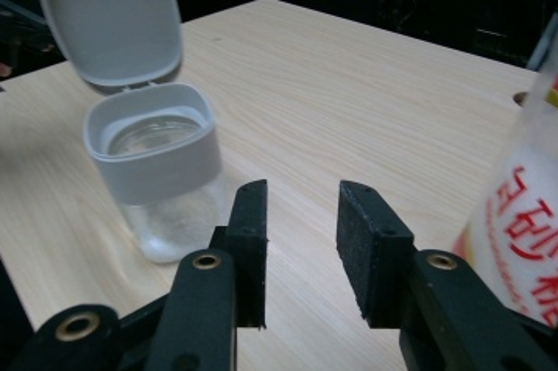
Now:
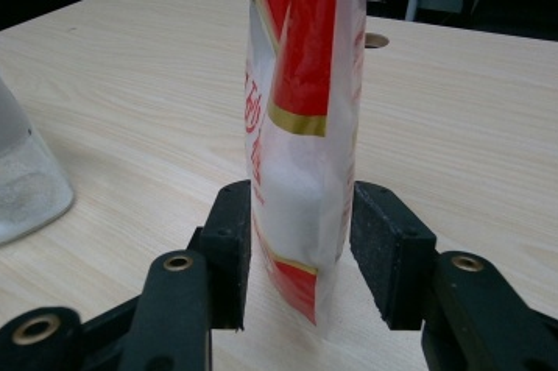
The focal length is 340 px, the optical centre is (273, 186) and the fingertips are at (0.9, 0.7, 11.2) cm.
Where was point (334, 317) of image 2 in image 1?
out of view
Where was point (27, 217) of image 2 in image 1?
[191, 242]
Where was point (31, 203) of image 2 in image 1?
[199, 230]
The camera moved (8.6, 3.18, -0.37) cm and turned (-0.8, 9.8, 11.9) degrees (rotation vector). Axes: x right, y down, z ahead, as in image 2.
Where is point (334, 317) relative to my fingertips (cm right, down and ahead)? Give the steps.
Same point in image 1: out of view, so can't triangulate
Depth ~ 19.2 cm
Right of the camera = (x - centre x) * depth / focal length = (334 - 273) * 19.2 / 340 = 3.4 cm
Down from the camera = (y - centre y) * depth / focal length = (317 - 186) * 19.2 / 340 = 7.4 cm
Offset = (right, down, depth) - fingertips = (3.4, 7.4, 19.2) - (0.9, 0.7, 11.2) = (2.5, 6.7, 8.0) cm
Between the fingers? no
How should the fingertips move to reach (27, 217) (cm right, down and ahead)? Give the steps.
Same point in image 1: (191, 242)
Lens distortion: small
With the camera's turn undone = (191, 242) rotated by (0.8, -9.8, -11.9) degrees = (141, 263)
Shift in x = 141 - 27 = 114 px
Pixels from centre = 141 - 273 = -132 px
Depth = (focal length * move right - pixels from centre * move ahead) / shift = (340 * 8.6 - (-132) * (-0.37)) / 114 = (2924 - 48.84) / 114 = 2875.16 / 114 = 25.2 cm
Right of the camera ~ -18.5 cm
Down from the camera ~ 2.3 cm
Offset = (right, down, depth) - fingertips = (-18.5, 2.3, 25.2) - (0.9, 0.7, 11.2) = (-19.4, 1.6, 14.0) cm
Between the fingers? no
